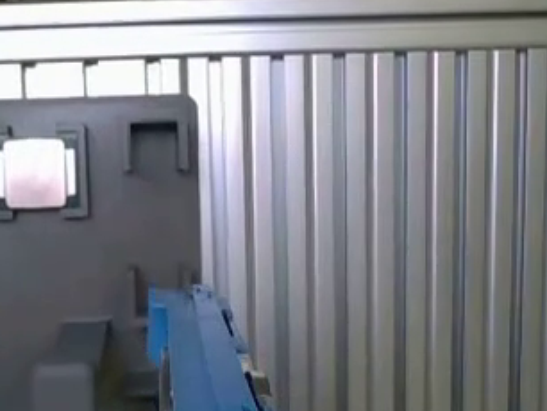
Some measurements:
Query: What's the camera depth reading for the grey fixture plate at <40, 272>? Say it as you would aloud.
Result: Forty-four centimetres.
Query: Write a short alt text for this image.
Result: A blue part over a grey plate on a ribbed metal surface.
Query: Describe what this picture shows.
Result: A dark grey plate with raised brackets and a small pale square piece sits on a silver ribbed metal surface, with a blue part reaching in from the bottom.
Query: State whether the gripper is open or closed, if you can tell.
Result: Can't tell from this view
